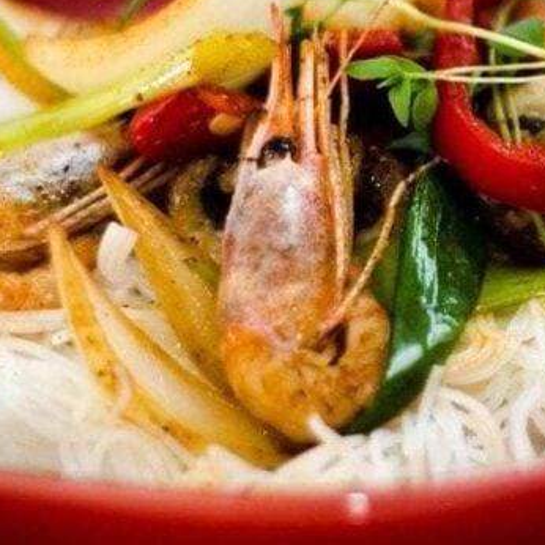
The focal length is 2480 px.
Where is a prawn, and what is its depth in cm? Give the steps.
Position in the image: (300, 263)
Edges: (282, 30), (303, 440)
Span in pixels = sqrt((303 - 282)^2 + (440 - 30)^2) = 411 px
Actual span: about 5.9 cm
Distance = focal length * actual span / span in pixels = 2480 * 5.9 / 411 = 35.6 cm
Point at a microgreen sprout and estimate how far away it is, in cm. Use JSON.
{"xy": [503, 48], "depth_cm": 38.8}
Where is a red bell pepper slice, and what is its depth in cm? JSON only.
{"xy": [525, 161], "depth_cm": 36.6}
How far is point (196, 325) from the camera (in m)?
0.363
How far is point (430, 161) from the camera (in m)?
0.377
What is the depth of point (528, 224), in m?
0.378
